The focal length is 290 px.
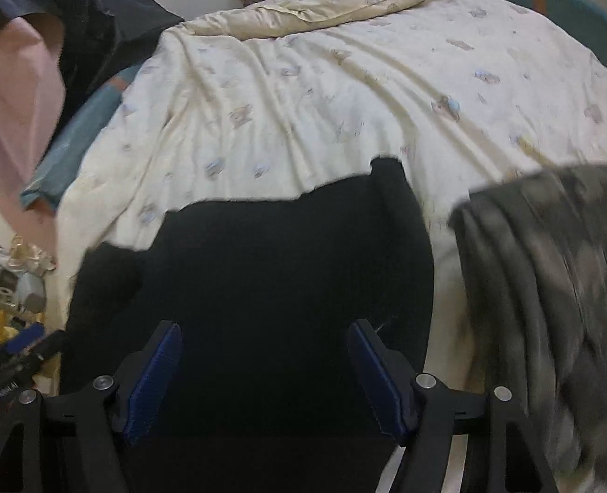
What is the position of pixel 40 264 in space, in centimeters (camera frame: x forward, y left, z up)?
(140.2, 185.9, -12.3)

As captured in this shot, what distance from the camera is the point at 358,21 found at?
660mm

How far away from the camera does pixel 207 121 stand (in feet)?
1.804

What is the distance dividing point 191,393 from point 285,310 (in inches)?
5.29

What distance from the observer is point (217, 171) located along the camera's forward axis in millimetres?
467

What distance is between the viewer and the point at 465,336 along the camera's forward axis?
0.762 feet

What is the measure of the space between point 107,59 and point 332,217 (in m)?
0.868

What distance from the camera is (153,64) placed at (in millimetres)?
658

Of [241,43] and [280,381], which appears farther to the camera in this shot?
[241,43]

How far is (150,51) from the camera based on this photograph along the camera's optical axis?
2.365 ft

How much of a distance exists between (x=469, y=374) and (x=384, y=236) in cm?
16.3

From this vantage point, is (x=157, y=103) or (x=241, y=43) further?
(x=241, y=43)

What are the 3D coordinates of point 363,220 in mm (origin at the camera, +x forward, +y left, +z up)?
(308, -66, 29)

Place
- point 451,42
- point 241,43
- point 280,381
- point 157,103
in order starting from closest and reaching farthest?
point 280,381 < point 451,42 < point 157,103 < point 241,43

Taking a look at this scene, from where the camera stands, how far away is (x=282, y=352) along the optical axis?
0.848ft

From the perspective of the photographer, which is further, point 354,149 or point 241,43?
point 241,43

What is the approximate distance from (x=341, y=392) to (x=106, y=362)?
0.981ft

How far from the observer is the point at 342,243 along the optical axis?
0.300 meters

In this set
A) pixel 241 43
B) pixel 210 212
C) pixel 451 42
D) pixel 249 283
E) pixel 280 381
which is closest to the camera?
pixel 280 381

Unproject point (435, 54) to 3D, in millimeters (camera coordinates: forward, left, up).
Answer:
(456, -292, 396)

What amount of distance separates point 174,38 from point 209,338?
3.232 ft

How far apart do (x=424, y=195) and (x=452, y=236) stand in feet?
0.208

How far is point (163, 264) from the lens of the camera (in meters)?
0.348
